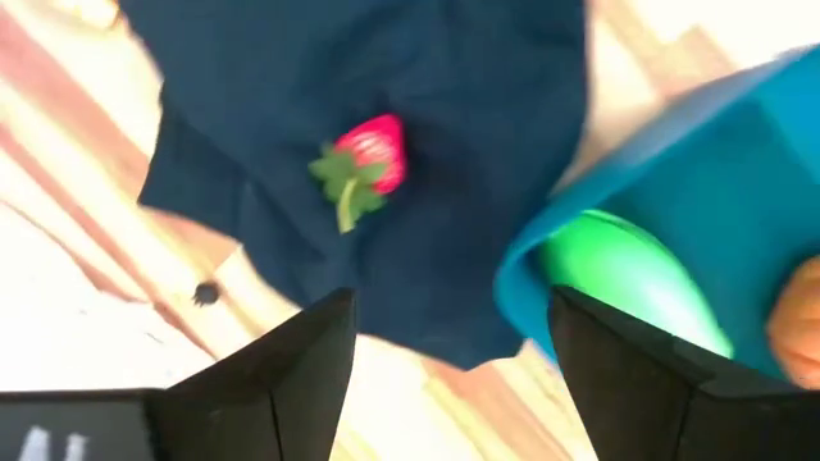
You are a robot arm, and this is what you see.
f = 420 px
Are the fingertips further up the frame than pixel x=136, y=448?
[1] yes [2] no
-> 1
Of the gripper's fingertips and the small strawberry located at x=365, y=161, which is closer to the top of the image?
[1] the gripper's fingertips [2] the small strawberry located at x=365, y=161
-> 2
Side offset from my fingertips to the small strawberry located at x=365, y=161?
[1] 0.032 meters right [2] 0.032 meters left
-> 2
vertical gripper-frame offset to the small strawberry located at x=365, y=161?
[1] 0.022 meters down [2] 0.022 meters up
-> 2
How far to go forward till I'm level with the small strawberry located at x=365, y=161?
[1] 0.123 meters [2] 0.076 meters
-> 2
